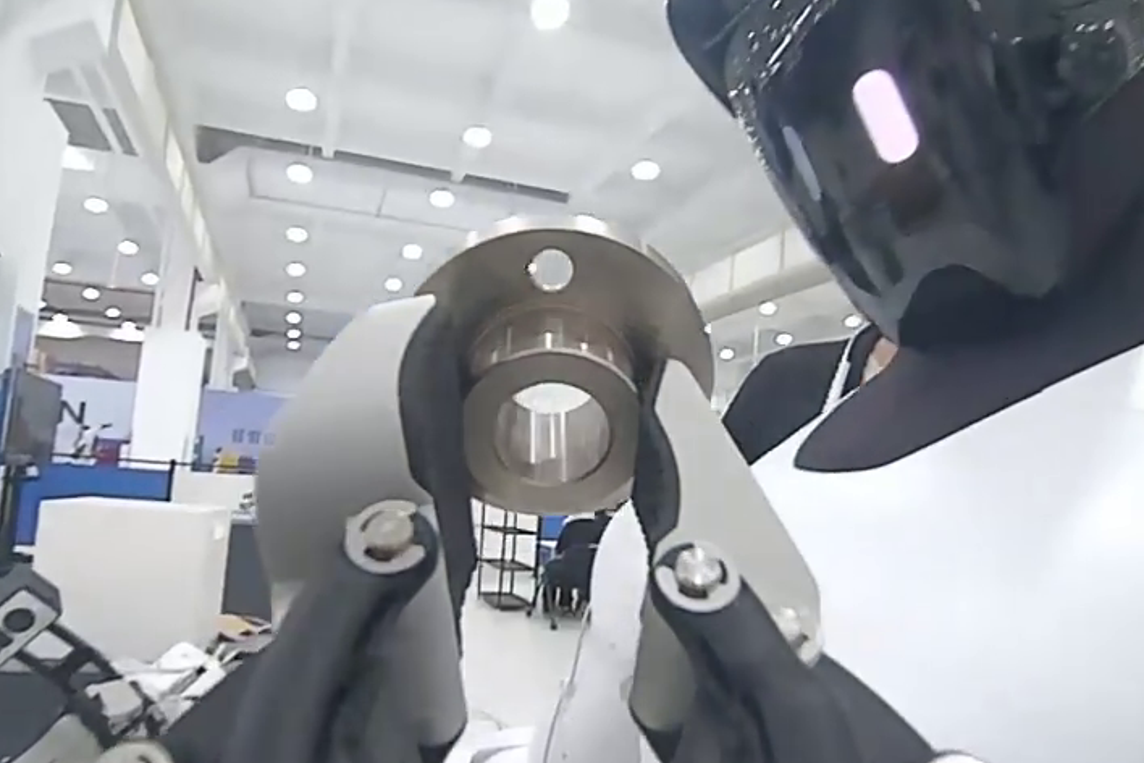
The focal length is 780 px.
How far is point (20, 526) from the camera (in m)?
6.287
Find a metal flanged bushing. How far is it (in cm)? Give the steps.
Location: (564, 317)
Edges: (540, 221), (613, 501)
Size in pixels = √((613 − 540)² + (501 − 221)²) = 289 px
Physical size ≈ 5.2 cm
Distance from the camera = focal length × physical size / size in pixels = 780 × 5.2 / 289 = 14.0 cm
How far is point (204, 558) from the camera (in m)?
1.276
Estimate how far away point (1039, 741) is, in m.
0.200
